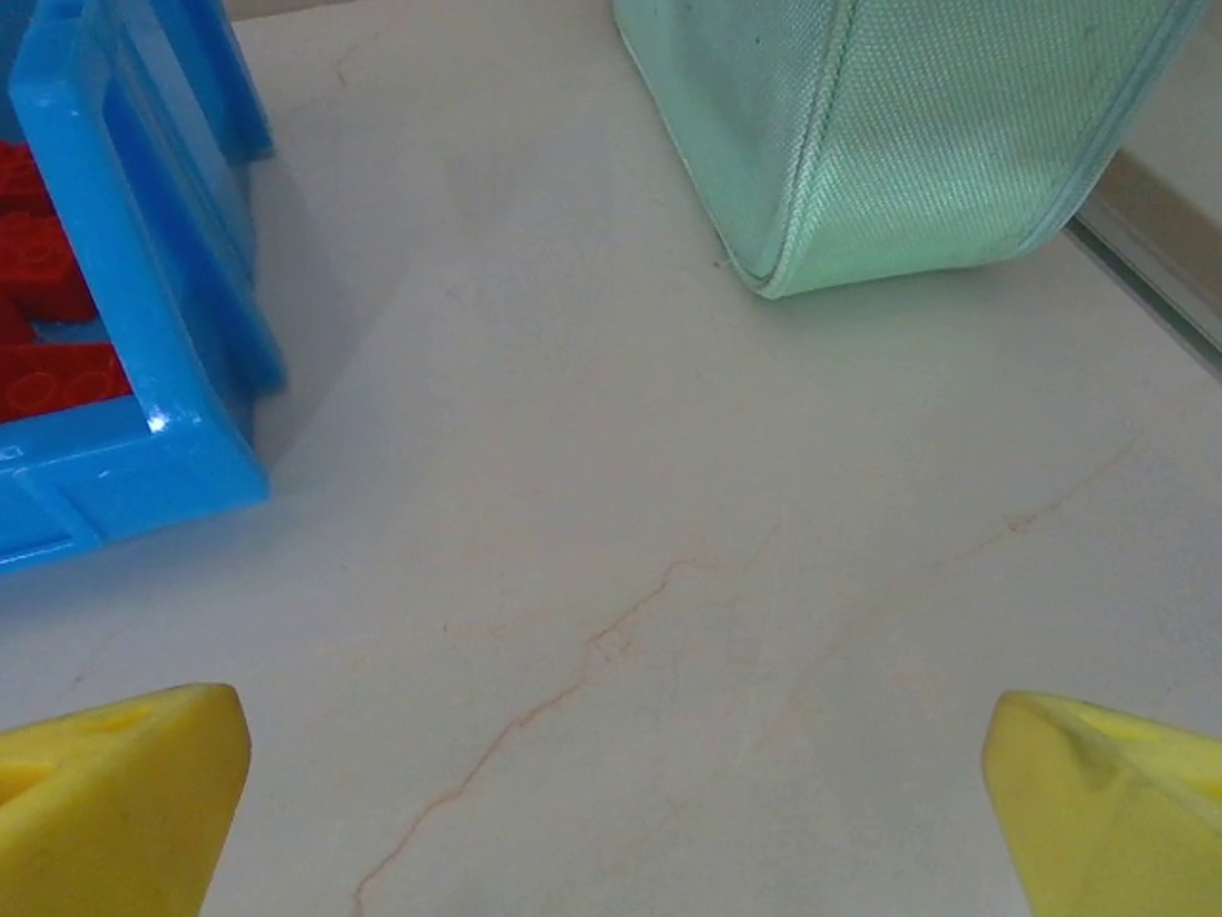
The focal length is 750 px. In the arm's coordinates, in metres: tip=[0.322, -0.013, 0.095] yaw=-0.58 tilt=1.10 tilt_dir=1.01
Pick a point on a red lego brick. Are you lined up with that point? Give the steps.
Red lego brick: at (44, 285)
Spot straight below the gripper: (625, 843)
Offset right in the picture ≈ -0.186 m
Offset up in the picture ≈ 0.156 m
Picture right, in the arm's axes = (cos(yaw), sin(yaw)) = (cos(-0.58), sin(-0.58)) = (0.836, -0.548)
Picture up, in the arm's axes = (-sin(yaw), cos(yaw)) = (0.548, 0.836)
Move = offset right · picture right + offset up · picture up = -0.186 · (0.836, -0.548) + 0.156 · (0.548, 0.836) = (-0.070, 0.232) m
Target = tip + move = (0.322, -0.013) + (-0.070, 0.232) = (0.252, 0.219) m
Distance to move = √((-0.070)² + 0.232²) = 0.242 m
Lined up (within 0.02 m)? 0.242 ≥ 0.02, so no
